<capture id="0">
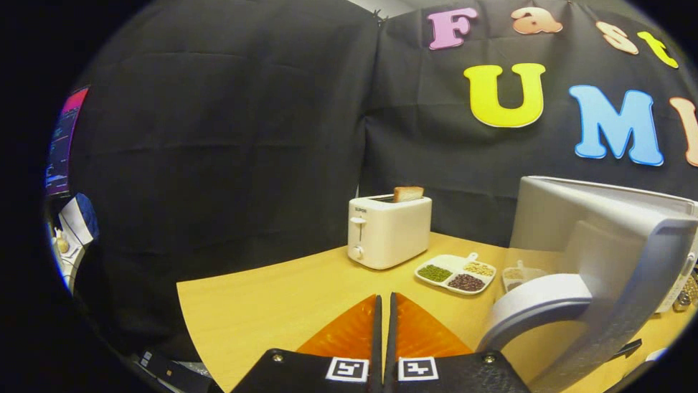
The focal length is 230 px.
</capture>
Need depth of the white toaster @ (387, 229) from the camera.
About 0.448 m from the camera.
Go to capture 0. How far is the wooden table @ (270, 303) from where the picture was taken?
Depth: 0.349 m.
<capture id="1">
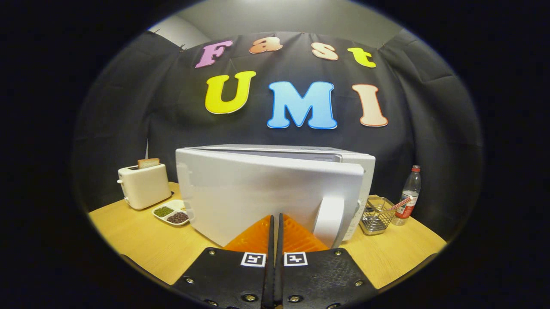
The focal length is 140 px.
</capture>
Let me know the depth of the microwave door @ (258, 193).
Estimated at 0.143 m.
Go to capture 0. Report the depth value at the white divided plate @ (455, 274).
I'd say 0.402 m.
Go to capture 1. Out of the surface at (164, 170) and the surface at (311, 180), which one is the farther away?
The surface at (164, 170), by depth.
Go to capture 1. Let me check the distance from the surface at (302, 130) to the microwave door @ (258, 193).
They're about 0.538 m apart.
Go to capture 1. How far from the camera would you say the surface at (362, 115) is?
It's roughly 0.575 m from the lens.
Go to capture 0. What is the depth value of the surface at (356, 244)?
About 0.481 m.
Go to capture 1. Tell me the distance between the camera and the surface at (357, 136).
The camera is 0.582 m from the surface at (357, 136).
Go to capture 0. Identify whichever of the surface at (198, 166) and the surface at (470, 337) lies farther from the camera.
The surface at (198, 166) is farther.
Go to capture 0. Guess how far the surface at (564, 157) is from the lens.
I'd estimate 0.472 m.
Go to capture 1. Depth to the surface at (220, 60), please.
Looks like 0.641 m.
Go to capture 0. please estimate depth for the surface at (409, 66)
The camera is 0.850 m from the surface at (409, 66).
